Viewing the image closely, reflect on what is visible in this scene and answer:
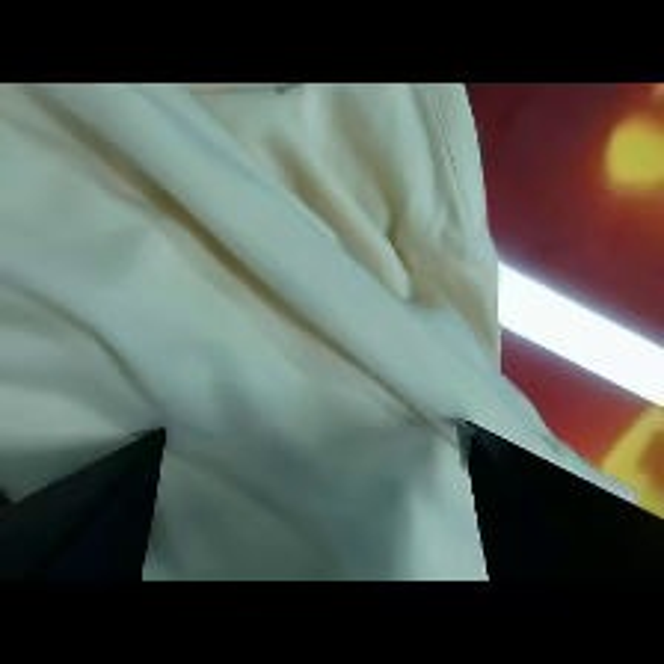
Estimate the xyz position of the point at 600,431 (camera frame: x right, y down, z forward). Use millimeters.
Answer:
(101, 31, 247)

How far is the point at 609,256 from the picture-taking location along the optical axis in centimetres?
24.0

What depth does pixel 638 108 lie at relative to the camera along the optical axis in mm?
236

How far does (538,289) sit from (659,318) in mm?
46

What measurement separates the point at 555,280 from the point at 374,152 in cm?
8.8

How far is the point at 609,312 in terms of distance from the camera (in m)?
0.24

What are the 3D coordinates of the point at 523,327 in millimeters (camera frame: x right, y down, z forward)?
(72, -5, 239)

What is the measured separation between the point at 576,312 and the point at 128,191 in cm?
15.6

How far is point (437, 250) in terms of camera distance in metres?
0.19

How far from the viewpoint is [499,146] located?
230 millimetres

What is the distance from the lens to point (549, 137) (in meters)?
0.23

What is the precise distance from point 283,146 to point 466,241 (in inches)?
2.22

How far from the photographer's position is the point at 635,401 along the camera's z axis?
24.8cm

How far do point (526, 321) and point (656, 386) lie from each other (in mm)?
54

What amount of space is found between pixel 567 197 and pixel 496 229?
0.03 metres

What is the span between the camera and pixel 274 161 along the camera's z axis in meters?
0.18

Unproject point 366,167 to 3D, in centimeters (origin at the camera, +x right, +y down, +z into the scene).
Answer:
(1.5, -4.6, 18.7)

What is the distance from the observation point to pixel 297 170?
0.18 m
